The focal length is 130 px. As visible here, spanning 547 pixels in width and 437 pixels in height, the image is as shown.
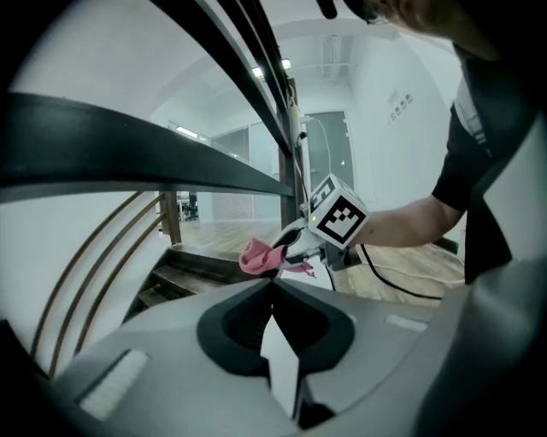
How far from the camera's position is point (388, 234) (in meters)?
0.164

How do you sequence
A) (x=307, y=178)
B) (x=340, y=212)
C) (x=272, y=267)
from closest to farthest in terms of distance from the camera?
(x=340, y=212)
(x=272, y=267)
(x=307, y=178)

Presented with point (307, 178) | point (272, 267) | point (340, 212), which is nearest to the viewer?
point (340, 212)

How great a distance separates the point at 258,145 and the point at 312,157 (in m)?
1.085

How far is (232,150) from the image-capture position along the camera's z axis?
2.567 meters

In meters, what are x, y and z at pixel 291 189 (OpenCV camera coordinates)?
(0.079, -0.109, 0.474)

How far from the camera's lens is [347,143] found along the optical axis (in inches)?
76.41

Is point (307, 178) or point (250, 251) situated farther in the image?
point (307, 178)

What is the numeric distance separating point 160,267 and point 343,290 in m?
1.350

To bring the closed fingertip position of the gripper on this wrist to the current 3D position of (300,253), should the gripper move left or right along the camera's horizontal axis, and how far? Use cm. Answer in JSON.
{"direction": "right", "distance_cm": 3.8}

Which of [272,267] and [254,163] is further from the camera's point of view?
[254,163]

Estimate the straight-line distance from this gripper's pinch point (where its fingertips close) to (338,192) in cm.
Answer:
11.1

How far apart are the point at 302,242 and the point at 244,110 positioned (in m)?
3.209

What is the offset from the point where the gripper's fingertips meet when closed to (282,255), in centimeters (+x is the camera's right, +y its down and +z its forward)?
(1.0, 0.7, 9.0)

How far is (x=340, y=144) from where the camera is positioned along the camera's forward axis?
1982 millimetres

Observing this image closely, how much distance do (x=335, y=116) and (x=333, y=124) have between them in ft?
0.569

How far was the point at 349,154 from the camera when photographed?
77.29 inches

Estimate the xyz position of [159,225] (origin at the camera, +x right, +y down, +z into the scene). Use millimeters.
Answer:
(-1107, 79, 1043)

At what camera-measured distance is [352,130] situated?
1.829 metres

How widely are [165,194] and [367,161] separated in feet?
9.664

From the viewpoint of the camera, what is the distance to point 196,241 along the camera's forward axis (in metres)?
1.244

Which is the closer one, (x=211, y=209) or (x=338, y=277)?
(x=338, y=277)

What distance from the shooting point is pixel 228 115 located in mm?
2376

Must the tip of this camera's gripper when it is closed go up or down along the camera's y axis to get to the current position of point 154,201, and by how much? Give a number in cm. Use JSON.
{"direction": "up", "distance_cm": 20.1}

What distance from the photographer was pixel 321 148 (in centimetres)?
208.3

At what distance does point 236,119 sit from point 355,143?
2.471 m

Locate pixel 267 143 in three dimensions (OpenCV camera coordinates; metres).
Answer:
(-0.058, -1.460, 2.321)
